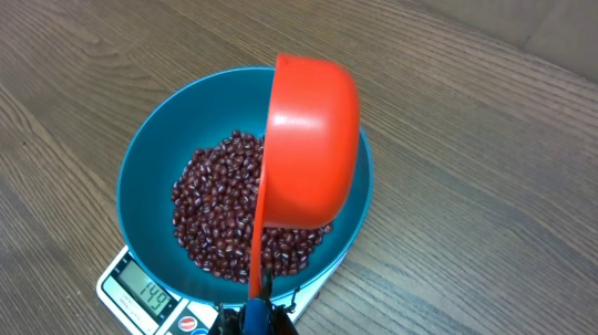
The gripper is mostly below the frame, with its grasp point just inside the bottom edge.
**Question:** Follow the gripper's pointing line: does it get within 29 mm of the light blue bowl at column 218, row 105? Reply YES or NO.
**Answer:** NO

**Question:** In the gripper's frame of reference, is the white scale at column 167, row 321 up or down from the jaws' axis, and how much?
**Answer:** Move the gripper 140 mm down.

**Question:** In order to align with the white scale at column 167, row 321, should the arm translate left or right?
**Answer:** Left, judging by the image.

